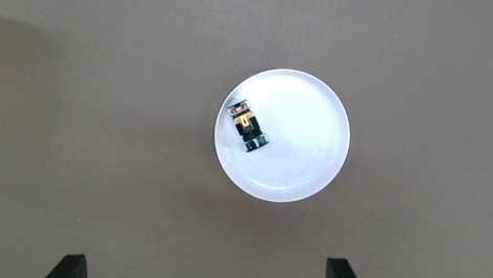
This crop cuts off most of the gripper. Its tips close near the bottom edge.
Q1. Is the target, the pink plate at (x=312, y=159), left or right of where the fingers are?
A1. right

Q2. Robot self-check: advance 0.2 m in gripper direction; still short of the orange switch at (x=249, y=127)?
A2. yep

Q3. can u tell if the orange switch at (x=249, y=127) is left or right of gripper
A3. right

